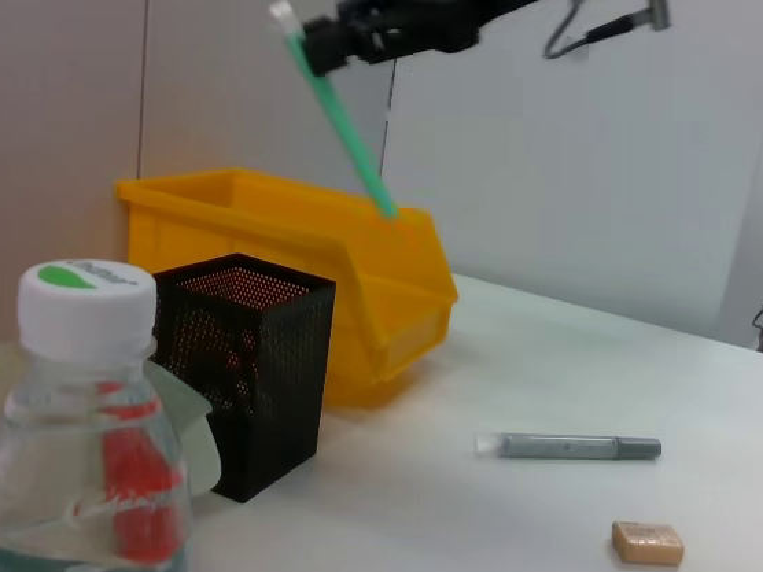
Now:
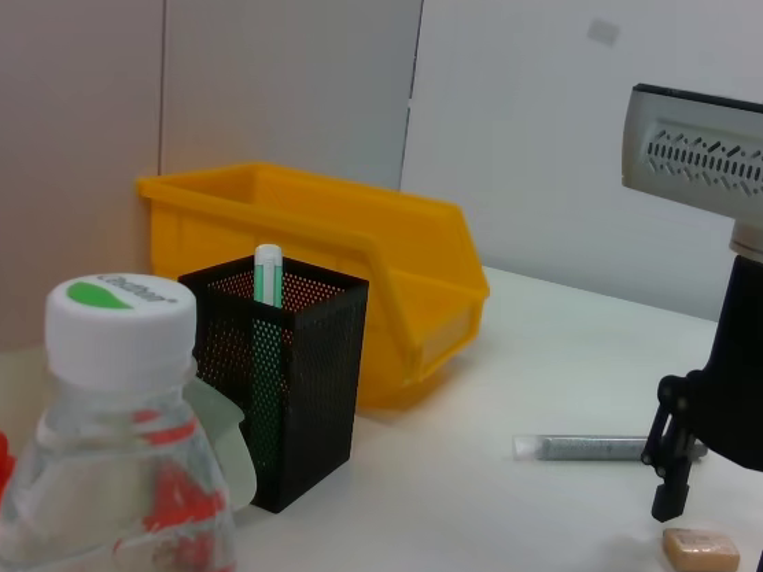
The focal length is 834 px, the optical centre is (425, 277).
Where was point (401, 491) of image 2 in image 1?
[364, 484]
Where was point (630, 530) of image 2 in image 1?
[583, 524]
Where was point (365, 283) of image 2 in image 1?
[332, 284]
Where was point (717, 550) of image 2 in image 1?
[662, 542]
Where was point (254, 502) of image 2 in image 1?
[219, 490]
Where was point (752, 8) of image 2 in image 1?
[718, 30]
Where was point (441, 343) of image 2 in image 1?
[408, 345]
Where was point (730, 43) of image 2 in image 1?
[697, 62]
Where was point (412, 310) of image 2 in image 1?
[383, 314]
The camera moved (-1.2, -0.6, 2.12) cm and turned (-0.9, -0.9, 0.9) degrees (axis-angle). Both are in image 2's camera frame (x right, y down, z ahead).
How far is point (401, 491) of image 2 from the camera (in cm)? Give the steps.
Match in image 1: (364, 484)
Lens distortion: small
Corrected for the turn = (364, 484) rotated by (0.9, 0.9, -0.9) degrees = (381, 471)
Shift in x = 381 - 401 = -20 px
Pixels from centre = 381 - 425 = -44 px
Depth = (focal length * move right - pixels from centre * move ahead) / shift = (834 * (-1.2) - (-44) * 2.12) / (-20) = (-1000.8 - (-93.28)) / (-20) = -907.52 / (-20) = 45.4 cm
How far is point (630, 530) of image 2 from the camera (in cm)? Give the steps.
Match in image 1: (583, 524)
Lens distortion: small
Corrected for the turn = (583, 524) rotated by (0.9, 0.9, -0.9) degrees = (600, 508)
Shift in x = 600 - 630 = -30 px
Pixels from centre = 600 - 425 = 175 px
Depth = (focal length * move right - pixels from centre * move ahead) / shift = (834 * (-1.2) - 175 * 2.12) / (-30) = (-1000.8 - 371) / (-30) = -1371.8 / (-30) = 45.7 cm
